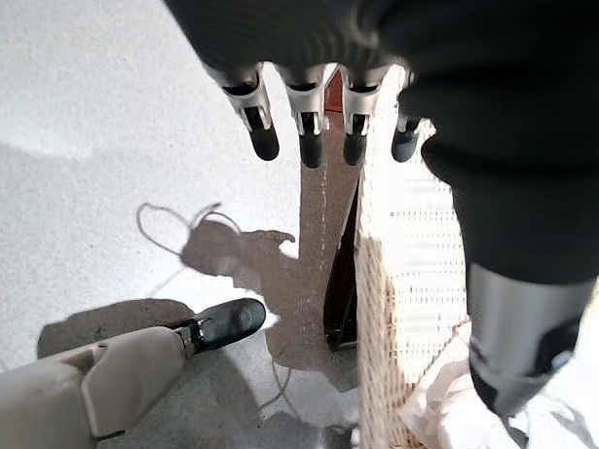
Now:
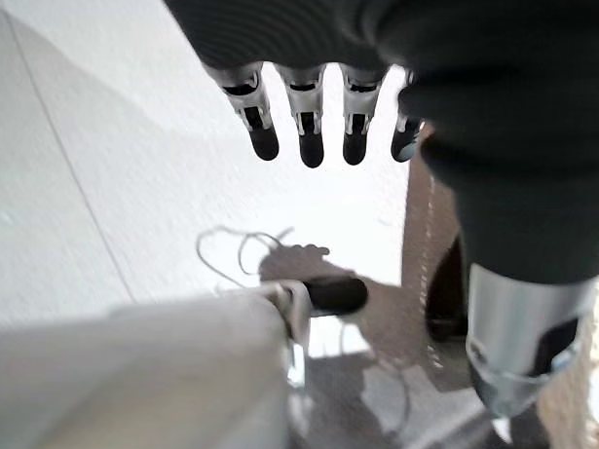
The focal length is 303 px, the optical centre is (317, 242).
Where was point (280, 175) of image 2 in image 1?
[162, 204]
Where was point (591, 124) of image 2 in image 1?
on the gripper
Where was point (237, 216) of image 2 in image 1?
[115, 254]
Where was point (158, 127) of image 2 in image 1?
[5, 162]
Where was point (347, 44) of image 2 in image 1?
on the gripper
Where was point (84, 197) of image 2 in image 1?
out of view
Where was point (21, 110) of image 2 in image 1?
out of view
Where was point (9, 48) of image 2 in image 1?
out of view
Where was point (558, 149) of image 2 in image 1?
on the gripper
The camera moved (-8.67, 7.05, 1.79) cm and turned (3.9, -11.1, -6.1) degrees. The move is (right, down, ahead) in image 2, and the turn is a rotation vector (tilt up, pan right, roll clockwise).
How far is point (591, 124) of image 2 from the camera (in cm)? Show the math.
Same point in image 1: it moves with the camera, so can't triangulate
Estimated depth ≈ 4.8 cm
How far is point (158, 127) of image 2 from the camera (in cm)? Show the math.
Same point in image 1: (5, 162)
Lens distortion: small
With the camera's turn undone = (5, 162) rotated by (-3.9, 11.1, 6.1) degrees = (118, 169)
Shift in y = 169 − 127 = 42 px
Pixels from centre = 169 − 242 = -73 px
Depth = (focal length × move down − pixels from centre × move ahead) / shift = (303 × 7.05 − (-73) × 1.79) / 42 = (2136.15 − (-130.67)) / 42 = 2266.82 / 42 = 54.0 cm
